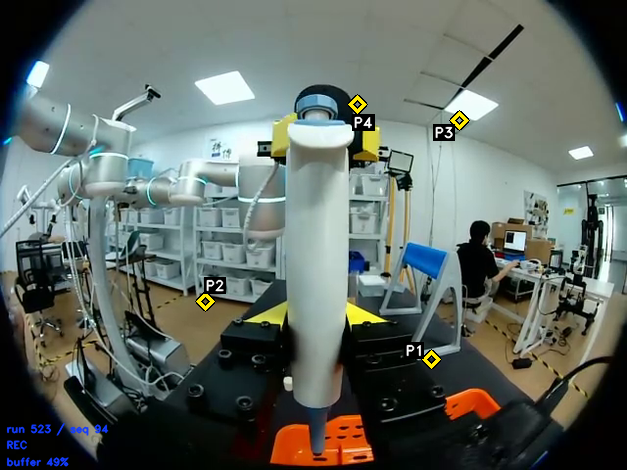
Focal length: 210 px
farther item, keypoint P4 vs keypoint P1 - Keypoint P4.
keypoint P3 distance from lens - 2.2 m.
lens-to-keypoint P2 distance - 2.3 m.
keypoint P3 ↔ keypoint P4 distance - 1.6 m.
